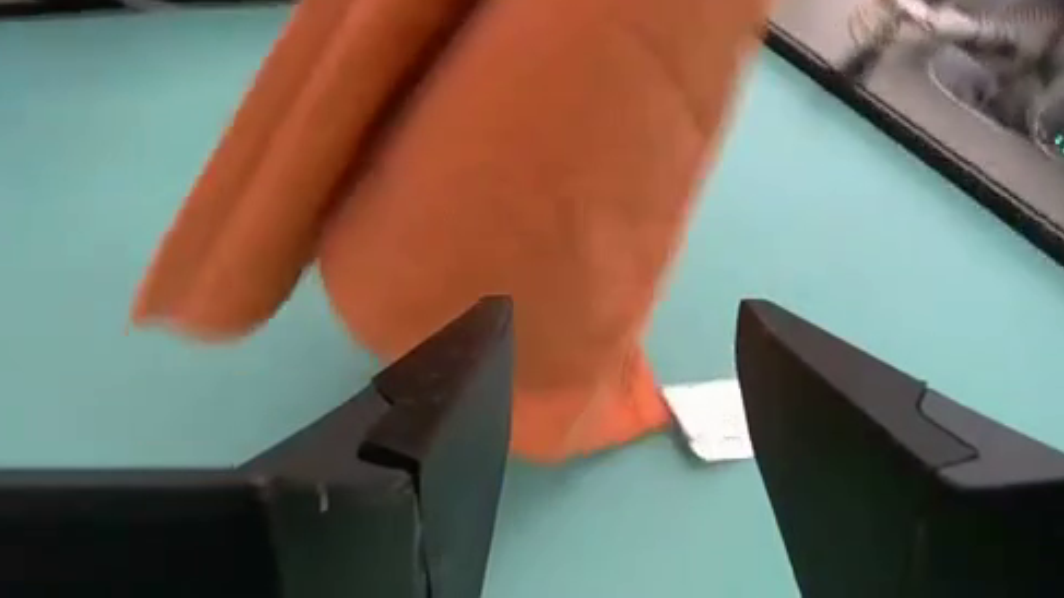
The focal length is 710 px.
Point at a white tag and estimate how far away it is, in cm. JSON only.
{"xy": [706, 402], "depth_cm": 33.4}
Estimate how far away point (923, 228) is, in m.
0.48
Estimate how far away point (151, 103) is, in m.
0.41
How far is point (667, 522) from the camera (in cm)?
28.6
